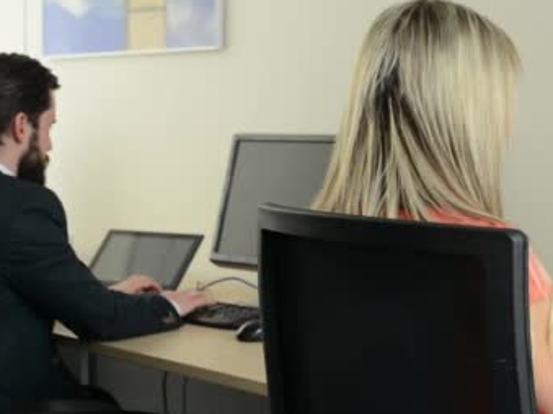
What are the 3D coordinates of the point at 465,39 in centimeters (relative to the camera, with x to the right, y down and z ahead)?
(24, -21, 144)

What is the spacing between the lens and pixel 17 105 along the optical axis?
255cm

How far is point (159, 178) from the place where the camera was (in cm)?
349

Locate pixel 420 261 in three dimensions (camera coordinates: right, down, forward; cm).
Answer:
(15, 6, 121)

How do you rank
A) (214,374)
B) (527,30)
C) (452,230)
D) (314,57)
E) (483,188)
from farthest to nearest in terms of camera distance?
(314,57) > (527,30) > (214,374) > (483,188) > (452,230)

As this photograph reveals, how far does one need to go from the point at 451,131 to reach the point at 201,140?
199cm

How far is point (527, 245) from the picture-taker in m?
1.15

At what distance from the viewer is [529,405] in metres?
1.20

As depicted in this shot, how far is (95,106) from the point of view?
3703 mm

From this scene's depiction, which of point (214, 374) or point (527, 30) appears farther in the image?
point (527, 30)

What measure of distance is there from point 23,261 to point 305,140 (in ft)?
2.46

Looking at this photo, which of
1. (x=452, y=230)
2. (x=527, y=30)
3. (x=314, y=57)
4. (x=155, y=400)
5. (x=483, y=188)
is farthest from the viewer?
(x=155, y=400)

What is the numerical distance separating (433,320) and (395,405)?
0.12 m

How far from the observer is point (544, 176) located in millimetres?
2562

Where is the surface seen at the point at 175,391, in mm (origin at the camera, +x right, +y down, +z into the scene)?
(-310, 567, 3523)

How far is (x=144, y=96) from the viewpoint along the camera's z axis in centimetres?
351

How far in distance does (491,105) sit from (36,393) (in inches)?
49.2

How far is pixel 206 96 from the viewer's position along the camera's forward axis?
3.32m

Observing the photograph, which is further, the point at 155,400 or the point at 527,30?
the point at 155,400

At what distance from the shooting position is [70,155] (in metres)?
3.82

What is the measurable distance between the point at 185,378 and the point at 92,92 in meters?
0.97

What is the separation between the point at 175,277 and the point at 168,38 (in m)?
0.79
